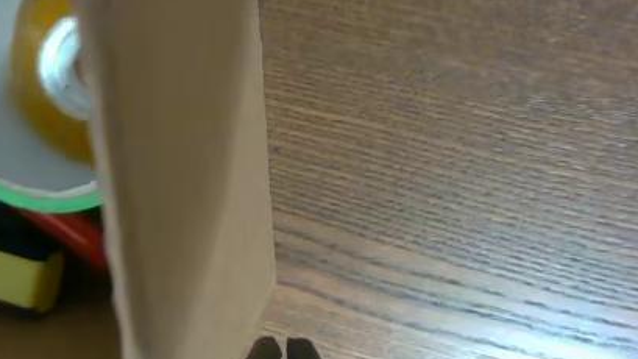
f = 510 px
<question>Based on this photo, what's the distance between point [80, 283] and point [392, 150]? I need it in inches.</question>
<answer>4.8 in or so.</answer>
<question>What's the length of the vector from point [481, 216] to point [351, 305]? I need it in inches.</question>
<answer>Looks like 2.2 in.</answer>
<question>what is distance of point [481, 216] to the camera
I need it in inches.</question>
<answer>Roughly 6.9 in.</answer>
